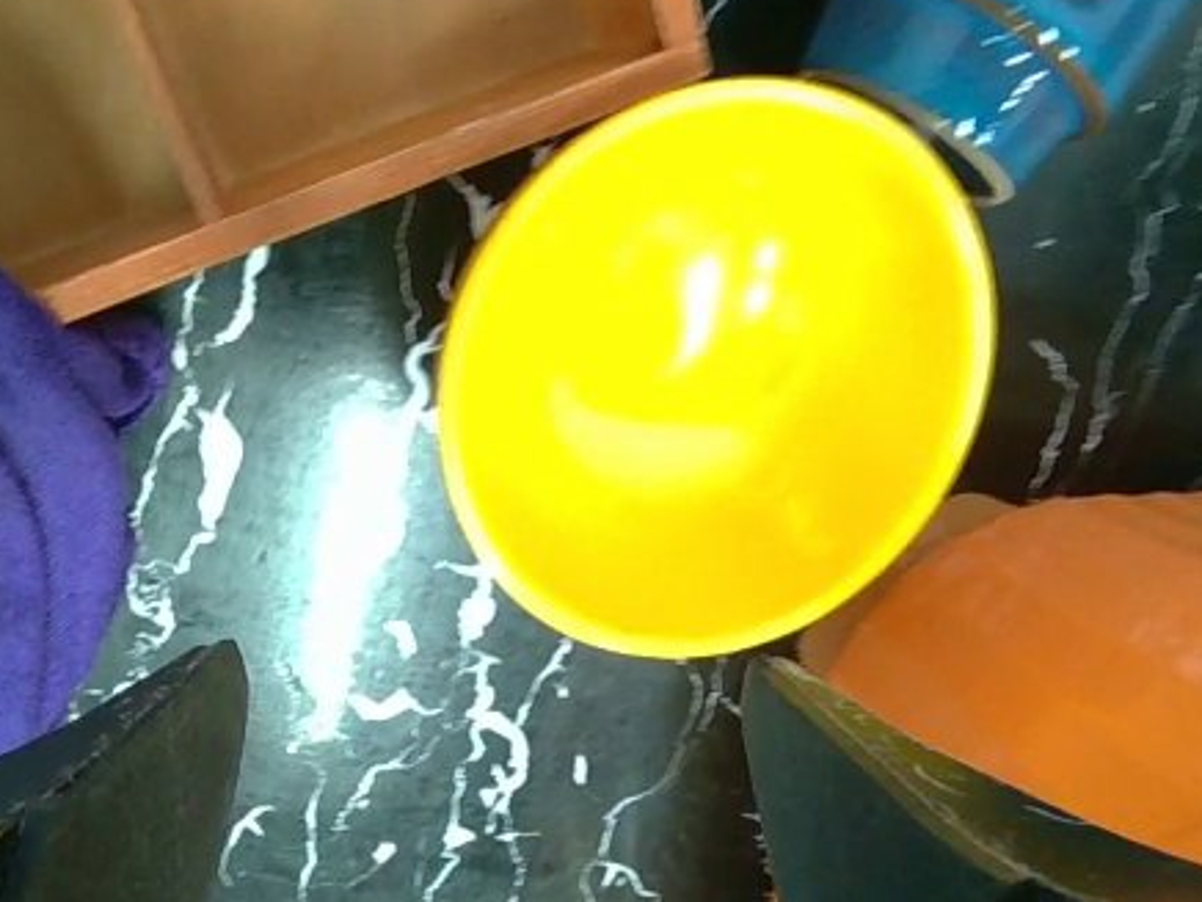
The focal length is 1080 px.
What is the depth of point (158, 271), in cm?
17.9
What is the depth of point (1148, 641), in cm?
21.0
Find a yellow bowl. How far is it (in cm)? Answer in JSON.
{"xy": [720, 351], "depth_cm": 23.3}
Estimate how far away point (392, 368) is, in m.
0.246
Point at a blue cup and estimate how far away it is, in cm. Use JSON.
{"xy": [1002, 1], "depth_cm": 18.3}
